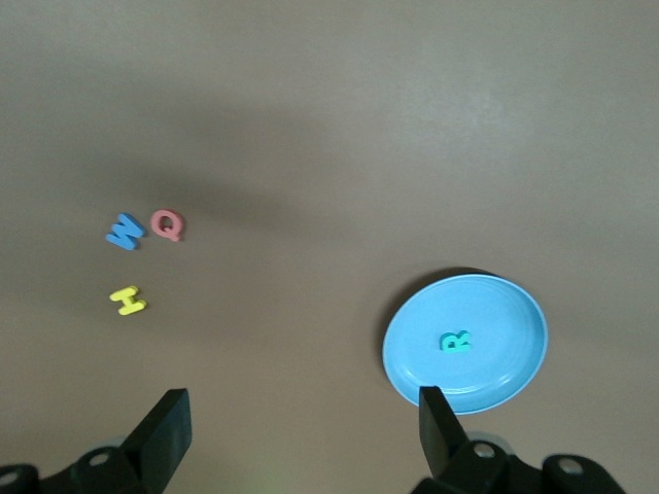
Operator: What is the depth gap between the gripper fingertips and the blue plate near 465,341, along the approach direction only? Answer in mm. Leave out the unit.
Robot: 321
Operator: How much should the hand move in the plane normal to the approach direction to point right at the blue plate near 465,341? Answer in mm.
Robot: 181 right, 94 down
